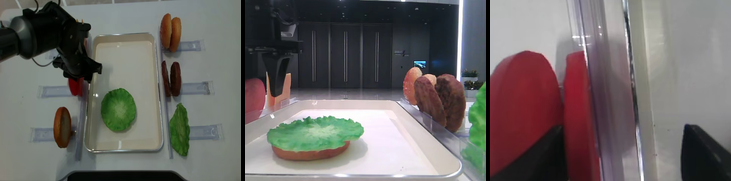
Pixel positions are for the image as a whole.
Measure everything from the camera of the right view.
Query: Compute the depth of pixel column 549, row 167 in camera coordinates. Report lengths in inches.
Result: Depth: 3.8 inches.
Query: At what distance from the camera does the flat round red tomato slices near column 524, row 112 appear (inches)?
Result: Approximately 4.8 inches.
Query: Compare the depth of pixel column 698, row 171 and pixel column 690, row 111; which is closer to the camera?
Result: Closer: pixel column 698, row 171
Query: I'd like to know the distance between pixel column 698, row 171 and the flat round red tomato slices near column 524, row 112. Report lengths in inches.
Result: Straight line: 2.9 inches.
